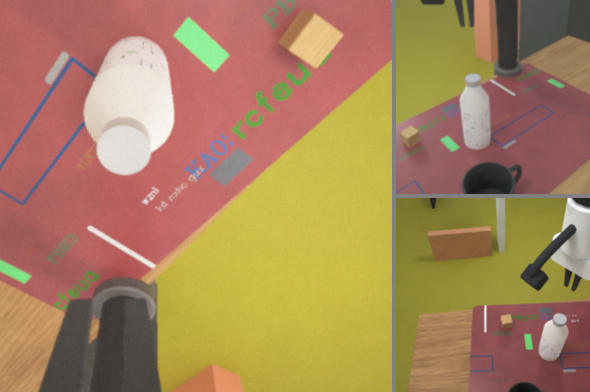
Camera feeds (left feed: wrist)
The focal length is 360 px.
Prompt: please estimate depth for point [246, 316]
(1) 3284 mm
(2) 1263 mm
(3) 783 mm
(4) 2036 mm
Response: 4

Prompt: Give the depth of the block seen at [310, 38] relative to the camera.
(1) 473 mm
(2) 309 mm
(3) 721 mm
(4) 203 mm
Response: 2

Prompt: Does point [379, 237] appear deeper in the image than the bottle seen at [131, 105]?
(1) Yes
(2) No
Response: 1

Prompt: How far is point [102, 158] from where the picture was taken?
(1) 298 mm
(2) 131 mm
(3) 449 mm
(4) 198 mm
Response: 4

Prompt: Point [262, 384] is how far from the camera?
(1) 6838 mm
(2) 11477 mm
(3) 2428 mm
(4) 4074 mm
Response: 3

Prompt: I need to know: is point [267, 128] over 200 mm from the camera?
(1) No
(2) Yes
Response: 2

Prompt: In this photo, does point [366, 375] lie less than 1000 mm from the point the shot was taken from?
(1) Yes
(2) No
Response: 2

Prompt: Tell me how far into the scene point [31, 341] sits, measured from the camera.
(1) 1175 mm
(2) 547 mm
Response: 2

